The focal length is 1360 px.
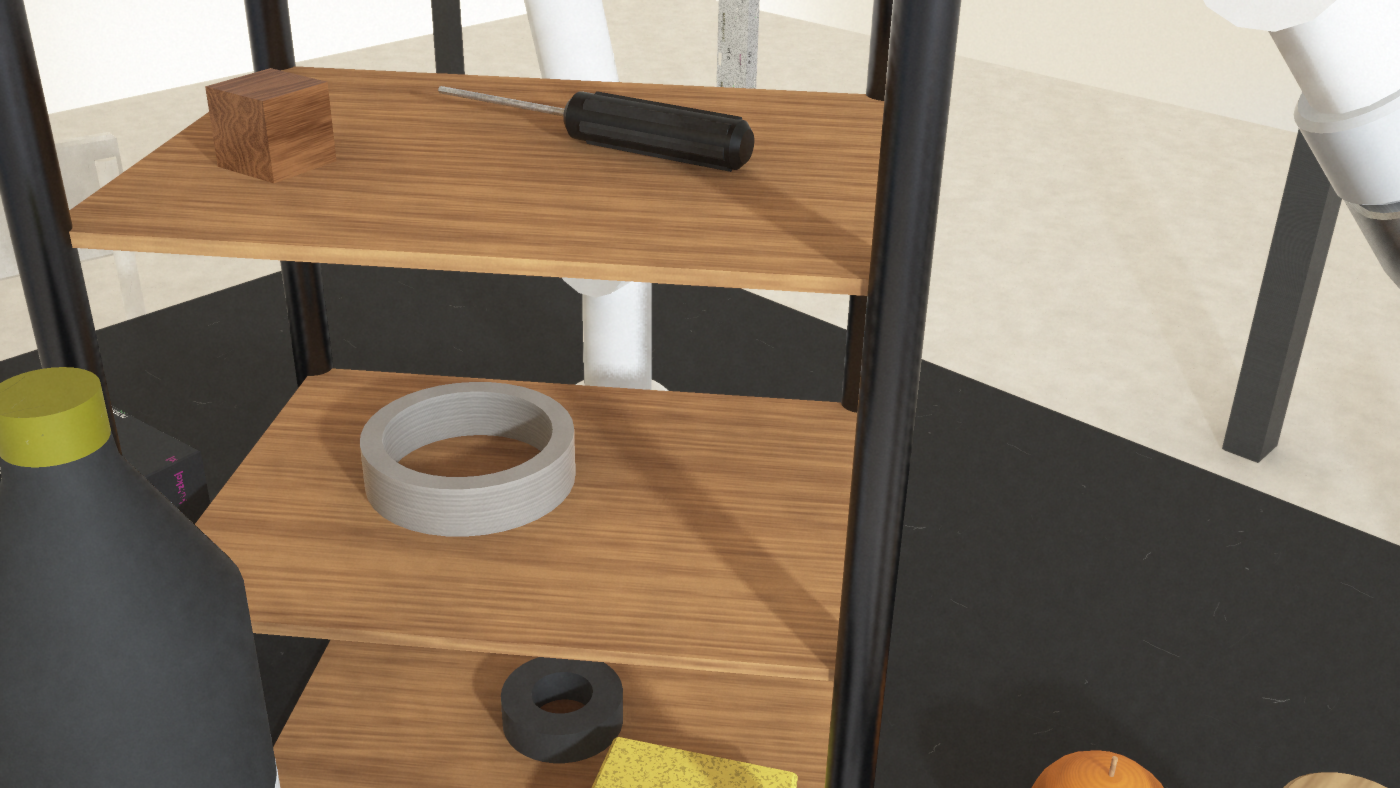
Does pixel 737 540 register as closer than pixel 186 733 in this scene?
No

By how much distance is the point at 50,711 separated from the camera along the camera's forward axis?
384mm

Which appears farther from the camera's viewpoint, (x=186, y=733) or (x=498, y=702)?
(x=498, y=702)

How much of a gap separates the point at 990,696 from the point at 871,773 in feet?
0.787

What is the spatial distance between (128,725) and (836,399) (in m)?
0.704

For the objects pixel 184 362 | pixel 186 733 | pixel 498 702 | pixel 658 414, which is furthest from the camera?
pixel 184 362

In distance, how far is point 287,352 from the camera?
108.8 centimetres

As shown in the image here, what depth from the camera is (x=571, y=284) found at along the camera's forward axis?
2.938ft

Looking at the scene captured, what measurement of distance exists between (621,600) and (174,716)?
0.621 feet

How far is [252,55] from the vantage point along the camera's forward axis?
24.75 inches

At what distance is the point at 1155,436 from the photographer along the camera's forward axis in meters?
2.873

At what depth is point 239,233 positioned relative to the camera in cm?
45.6

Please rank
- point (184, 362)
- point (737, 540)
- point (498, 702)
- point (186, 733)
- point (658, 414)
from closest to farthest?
1. point (186, 733)
2. point (737, 540)
3. point (658, 414)
4. point (498, 702)
5. point (184, 362)

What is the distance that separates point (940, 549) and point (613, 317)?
262 millimetres

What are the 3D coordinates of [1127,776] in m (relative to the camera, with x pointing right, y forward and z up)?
(0.192, 0.609, -0.172)

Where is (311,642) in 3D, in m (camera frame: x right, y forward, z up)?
(-0.222, 0.774, -0.142)

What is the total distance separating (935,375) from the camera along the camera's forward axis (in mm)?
1076

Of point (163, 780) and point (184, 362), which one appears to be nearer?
point (163, 780)

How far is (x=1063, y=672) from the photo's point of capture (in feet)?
2.507

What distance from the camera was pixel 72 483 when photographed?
15.11 inches

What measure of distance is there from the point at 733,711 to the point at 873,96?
1.079 ft

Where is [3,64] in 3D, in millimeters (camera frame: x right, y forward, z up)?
(-216, 420, 102)

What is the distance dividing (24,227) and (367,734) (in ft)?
1.145
